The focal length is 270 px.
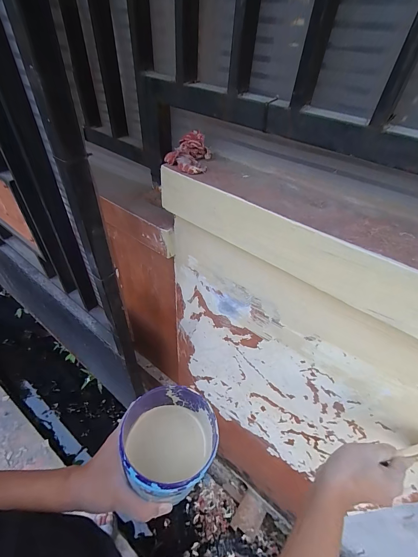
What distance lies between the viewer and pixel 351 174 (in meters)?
0.377

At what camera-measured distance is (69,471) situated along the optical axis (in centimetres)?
35.9

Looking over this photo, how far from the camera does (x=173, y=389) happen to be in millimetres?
347

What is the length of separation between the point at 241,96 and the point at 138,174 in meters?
0.348

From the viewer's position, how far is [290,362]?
0.547 m

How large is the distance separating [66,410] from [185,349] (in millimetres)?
1290

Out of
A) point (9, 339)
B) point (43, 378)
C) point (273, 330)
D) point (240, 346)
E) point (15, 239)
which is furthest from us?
point (9, 339)

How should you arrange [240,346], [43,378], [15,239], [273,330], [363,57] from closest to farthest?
[363,57] < [273,330] < [240,346] < [15,239] < [43,378]

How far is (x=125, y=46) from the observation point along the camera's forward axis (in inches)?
20.47

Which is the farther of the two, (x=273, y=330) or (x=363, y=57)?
(x=273, y=330)

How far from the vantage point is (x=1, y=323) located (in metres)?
2.052

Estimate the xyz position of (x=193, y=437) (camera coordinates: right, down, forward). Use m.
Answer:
(-0.021, 0.218, 0.366)

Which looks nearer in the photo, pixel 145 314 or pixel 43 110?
pixel 43 110

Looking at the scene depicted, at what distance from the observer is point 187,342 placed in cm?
79.9

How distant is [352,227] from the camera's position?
1.138ft

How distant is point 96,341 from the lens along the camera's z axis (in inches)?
33.81

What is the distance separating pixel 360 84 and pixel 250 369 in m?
0.576

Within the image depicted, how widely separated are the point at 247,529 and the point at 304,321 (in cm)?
127.1

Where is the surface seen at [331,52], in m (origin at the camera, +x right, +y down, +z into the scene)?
(0.146, -0.270, 0.318)

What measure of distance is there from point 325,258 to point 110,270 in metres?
0.422

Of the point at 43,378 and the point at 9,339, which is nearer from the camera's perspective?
the point at 43,378

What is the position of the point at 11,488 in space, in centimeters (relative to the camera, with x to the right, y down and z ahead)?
(-24.7, 26.2, 33.4)

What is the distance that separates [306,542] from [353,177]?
0.473 meters
